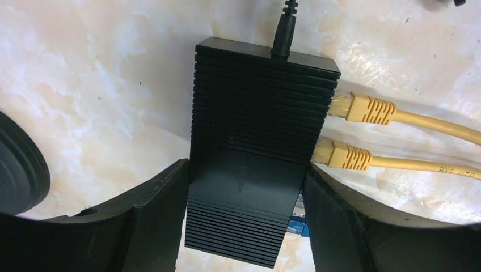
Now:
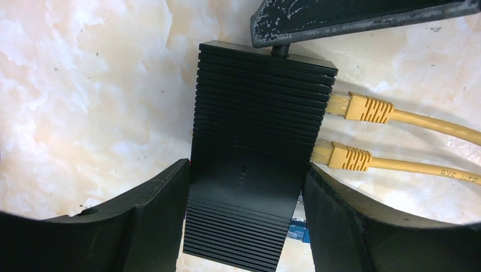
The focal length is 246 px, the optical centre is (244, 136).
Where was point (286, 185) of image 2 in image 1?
moved
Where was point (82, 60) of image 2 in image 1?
[125, 89]
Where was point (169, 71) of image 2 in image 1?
hidden
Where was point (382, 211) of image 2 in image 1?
on the gripper
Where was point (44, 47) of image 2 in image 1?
[87, 78]
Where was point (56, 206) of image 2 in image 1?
hidden
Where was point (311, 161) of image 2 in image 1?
on the gripper
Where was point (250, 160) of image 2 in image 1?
moved
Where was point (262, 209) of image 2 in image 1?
moved
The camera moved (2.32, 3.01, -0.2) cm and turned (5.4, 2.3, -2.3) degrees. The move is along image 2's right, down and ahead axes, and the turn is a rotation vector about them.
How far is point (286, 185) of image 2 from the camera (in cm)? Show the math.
Match in image 1: it moved, so can't triangulate
Depth ≈ 13.6 cm
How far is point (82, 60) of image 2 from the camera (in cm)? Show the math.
Match in image 1: (125, 89)
Lens distortion: small
With the camera's turn undone = (125, 89) rotated by (-5.4, -2.3, 2.3) degrees = (116, 107)
Disparity in y = 107 - 60 = 47 px
Pixels from centre = 107 - 136 = -29 px
Depth = (focal length · move down - pixels from centre · move ahead) / disparity = (246 · 3.01 - (-29) · (-0.2)) / 47 = (740.46 - 5.8) / 47 = 734.66 / 47 = 15.6 cm
